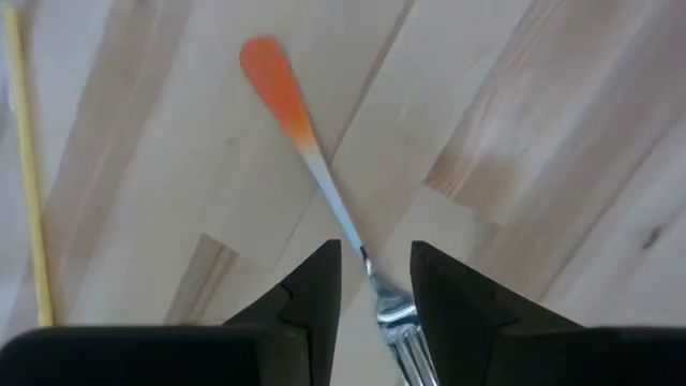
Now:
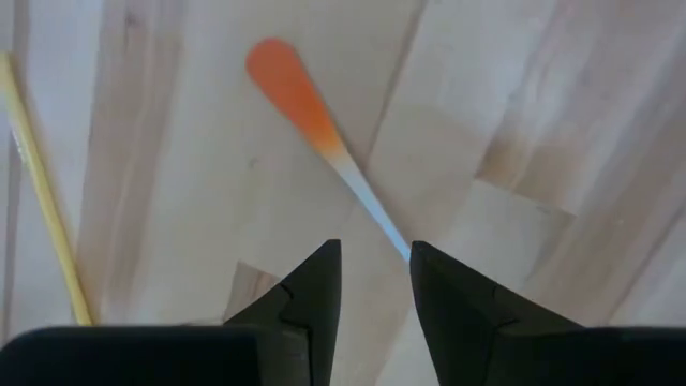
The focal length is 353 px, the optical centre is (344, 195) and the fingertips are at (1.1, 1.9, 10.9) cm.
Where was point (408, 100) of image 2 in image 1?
[375, 108]
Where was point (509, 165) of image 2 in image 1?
[453, 177]
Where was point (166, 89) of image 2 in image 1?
[162, 66]
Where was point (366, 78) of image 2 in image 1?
[342, 83]
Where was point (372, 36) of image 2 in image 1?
[352, 47]
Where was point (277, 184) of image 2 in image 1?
[249, 167]
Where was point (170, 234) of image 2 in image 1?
[142, 201]
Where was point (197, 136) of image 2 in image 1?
[184, 114]
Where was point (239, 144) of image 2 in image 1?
[221, 126]
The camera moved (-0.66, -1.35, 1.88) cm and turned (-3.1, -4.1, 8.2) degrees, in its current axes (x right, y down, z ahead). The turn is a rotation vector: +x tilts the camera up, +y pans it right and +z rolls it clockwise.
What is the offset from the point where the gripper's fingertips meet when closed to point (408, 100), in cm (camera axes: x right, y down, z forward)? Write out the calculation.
Match in image 1: (375, 108)
Lens distortion: small
Without the rotation = (375, 108) rotated by (3.1, 4.1, -8.2) degrees = (387, 81)
Parallax in x = 387 − 408 = -21 px
Pixels from centre = 387 − 344 = 43 px
Depth = (focal length × move right − pixels from centre × move ahead) ÷ parallax = (353 × (-0.66) − 43 × 1.88) ÷ (-21) = (-232.98 − 80.84) ÷ (-21) = -313.82 ÷ (-21) = 14.9 cm
Right of the camera = (x − centre x) × depth ÷ focal length = (408 − 344) × 14.9 ÷ 353 = 2.7 cm
Down from the camera = (y − centre y) × depth ÷ focal length = (100 − 195) × 14.9 ÷ 353 = -4.0 cm
Offset = (right, down, depth) − fingertips = (2.7, -4.0, 14.9) − (1.1, 1.9, 10.9) = (1.6, -5.9, 4.0) cm
Is that point where the fingertips would close? no
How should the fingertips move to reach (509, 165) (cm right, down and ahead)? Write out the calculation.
Match in image 1: (453, 177)
Lens distortion: small
Without the rotation = (453, 177) rotated by (3.1, 4.1, -8.2) degrees = (477, 139)
Parallax in x = 477 − 509 = -32 px
Pixels from centre = 477 − 344 = 133 px
Depth = (focal length × move right − pixels from centre × move ahead) ÷ parallax = (353 × (-0.66) − 133 × 1.88) ÷ (-32) = (-232.98 − 250.04) ÷ (-32) = -483.02 ÷ (-32) = 15.1 cm
Right of the camera = (x − centre x) × depth ÷ focal length = (509 − 344) × 15.1 ÷ 353 = 7.1 cm
Down from the camera = (y − centre y) × depth ÷ focal length = (165 − 195) × 15.1 ÷ 353 = -1.3 cm
Offset = (right, down, depth) − fingertips = (7.1, -1.3, 15.1) − (1.1, 1.9, 10.9) = (6.0, -3.2, 4.2) cm
Is that point where the fingertips would close? no
